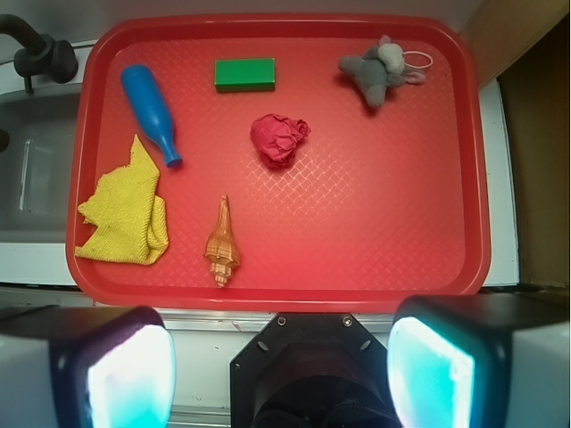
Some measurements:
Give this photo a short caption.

Assorted small items on a tray

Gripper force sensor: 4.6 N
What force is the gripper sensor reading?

4.6 N

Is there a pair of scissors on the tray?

No, there are no scissors on the tray.

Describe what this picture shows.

A robot gripper is above a red tray holding a blue bottle, a green block, a crumpled red ball, a grey plush toy, a yellow cloth and a shell, with part of a sink and tap at the left.

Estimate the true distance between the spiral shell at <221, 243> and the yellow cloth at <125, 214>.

roughly 4.2 inches

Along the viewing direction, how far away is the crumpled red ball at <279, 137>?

roughly 10.7 inches

